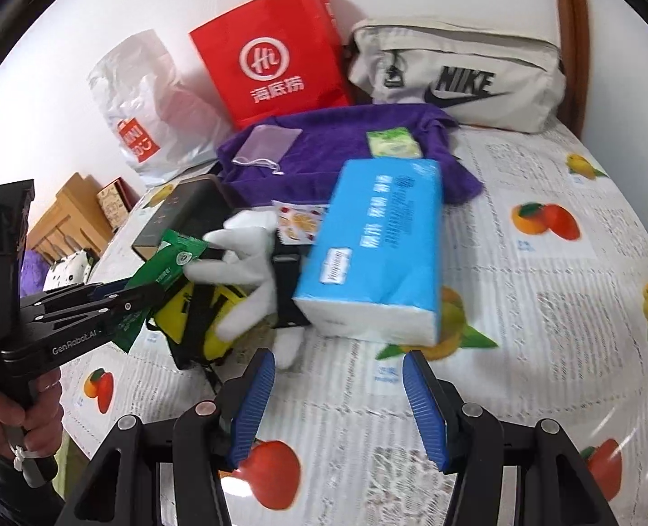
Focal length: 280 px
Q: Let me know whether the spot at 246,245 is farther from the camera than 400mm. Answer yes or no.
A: No
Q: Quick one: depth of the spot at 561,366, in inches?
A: 5.4in, roughly.
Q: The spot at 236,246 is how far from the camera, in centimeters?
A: The camera is 24.6cm from the spot at 236,246.
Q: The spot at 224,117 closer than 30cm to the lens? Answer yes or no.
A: No
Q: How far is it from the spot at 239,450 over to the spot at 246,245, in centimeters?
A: Approximately 19.7cm.
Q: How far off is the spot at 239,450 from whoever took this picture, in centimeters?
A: I'd estimate 6.4cm.
